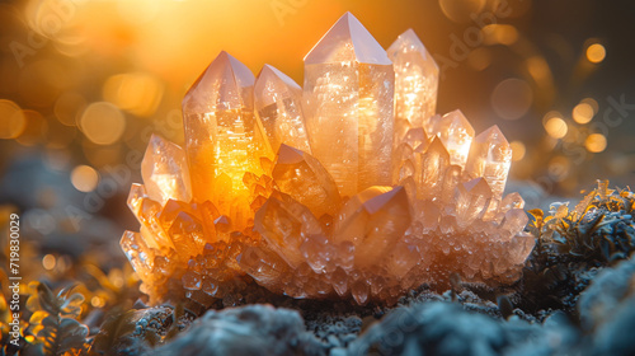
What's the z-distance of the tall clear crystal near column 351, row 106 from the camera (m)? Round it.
0.15 m.

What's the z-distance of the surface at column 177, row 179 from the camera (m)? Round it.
0.16 m.

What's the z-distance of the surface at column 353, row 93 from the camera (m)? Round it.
0.15 m.

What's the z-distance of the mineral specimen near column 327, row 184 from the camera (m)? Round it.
0.14 m.

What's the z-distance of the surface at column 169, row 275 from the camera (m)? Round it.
0.15 m.

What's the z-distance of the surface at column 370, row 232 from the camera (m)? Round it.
0.13 m.

